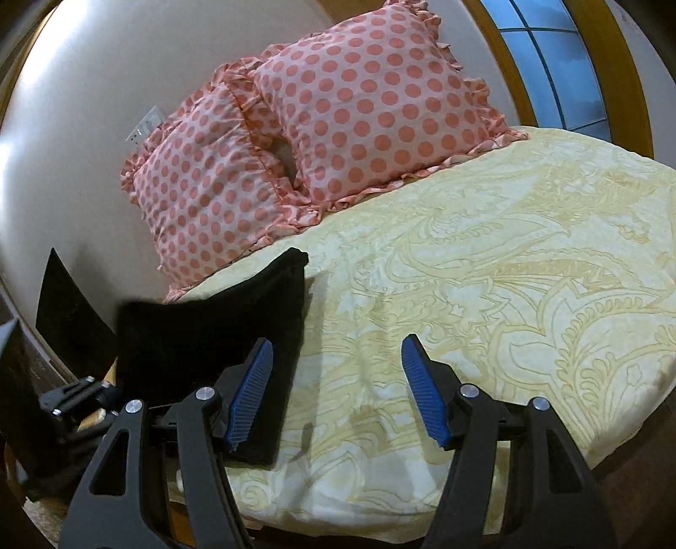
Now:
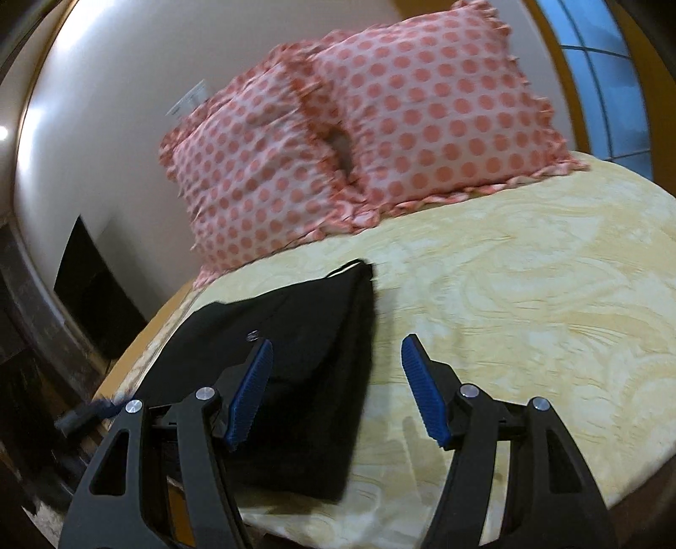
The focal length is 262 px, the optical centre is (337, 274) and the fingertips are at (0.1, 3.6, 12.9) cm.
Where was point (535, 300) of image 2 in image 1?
[457, 260]
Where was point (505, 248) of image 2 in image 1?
[432, 220]
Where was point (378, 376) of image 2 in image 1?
[308, 349]
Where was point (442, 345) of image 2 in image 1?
[361, 312]
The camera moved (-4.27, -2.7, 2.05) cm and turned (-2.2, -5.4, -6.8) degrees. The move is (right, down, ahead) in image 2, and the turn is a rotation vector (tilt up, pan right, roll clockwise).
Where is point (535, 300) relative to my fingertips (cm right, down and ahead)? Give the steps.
Match in image 1: (457, 260)
Lens distortion: too large to triangulate
Estimated depth ≈ 16.3 cm
Right of the camera ≈ 15.8 cm
Down from the camera ≈ 2.1 cm
From the fingertips = (right, down, depth) - fingertips = (15.8, 2.1, 16.3) - (0.1, 3.6, 12.9) = (15.7, -1.5, 3.4) cm
Would the fingertips close on that exact spot? no
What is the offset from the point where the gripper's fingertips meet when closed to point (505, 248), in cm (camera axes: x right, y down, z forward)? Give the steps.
Match in image 1: (432, 220)
Lens distortion: too large to triangulate
Estimated depth ≈ 23.5 cm
Right of the camera ≈ 17.8 cm
Down from the camera ≈ -2.8 cm
From the fingertips = (right, down, depth) - fingertips = (17.8, -2.8, 23.5) - (0.1, 3.6, 12.9) = (17.7, -6.4, 10.6) cm
Would the fingertips close on that exact spot? no
